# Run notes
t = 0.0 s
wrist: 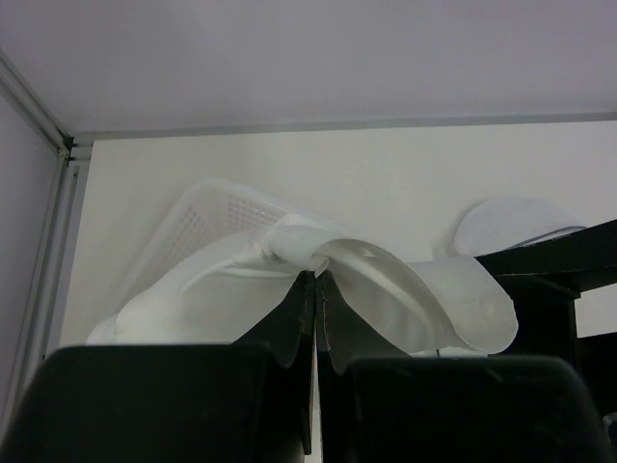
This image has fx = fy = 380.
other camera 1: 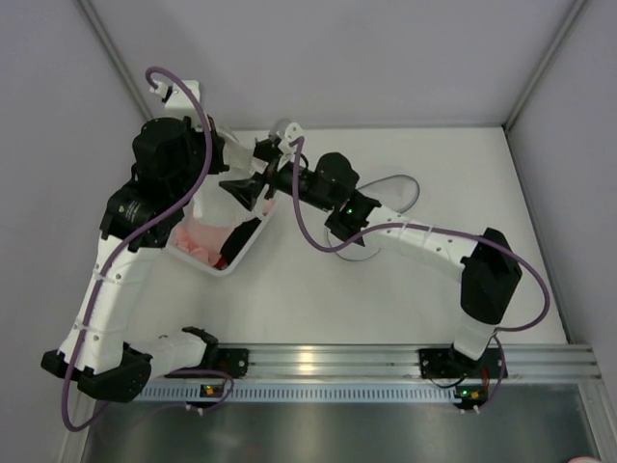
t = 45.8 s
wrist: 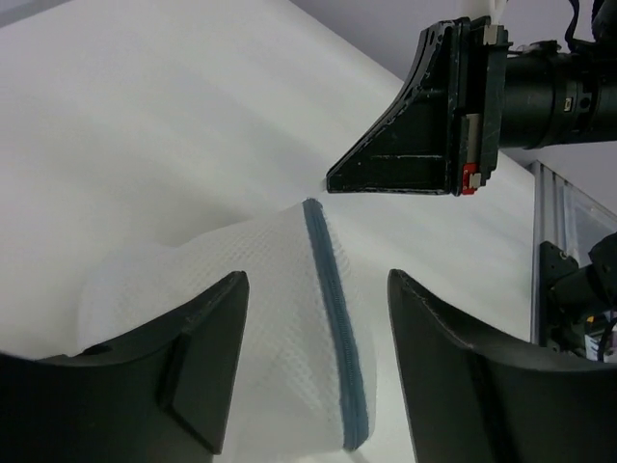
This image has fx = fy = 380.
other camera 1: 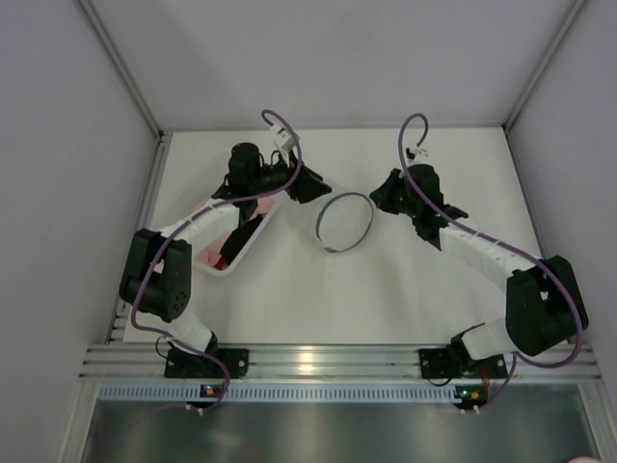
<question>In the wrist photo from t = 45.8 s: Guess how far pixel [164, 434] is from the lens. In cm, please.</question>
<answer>Roughly 7 cm.</answer>
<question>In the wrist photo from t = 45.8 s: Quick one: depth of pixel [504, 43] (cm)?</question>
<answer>That's 19 cm.</answer>
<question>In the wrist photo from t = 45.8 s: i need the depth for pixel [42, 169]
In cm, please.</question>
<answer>Approximately 33 cm.</answer>
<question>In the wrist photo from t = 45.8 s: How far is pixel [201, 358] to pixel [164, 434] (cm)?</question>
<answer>My estimate is 2 cm.</answer>
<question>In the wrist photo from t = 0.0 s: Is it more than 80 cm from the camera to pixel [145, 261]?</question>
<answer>no</answer>
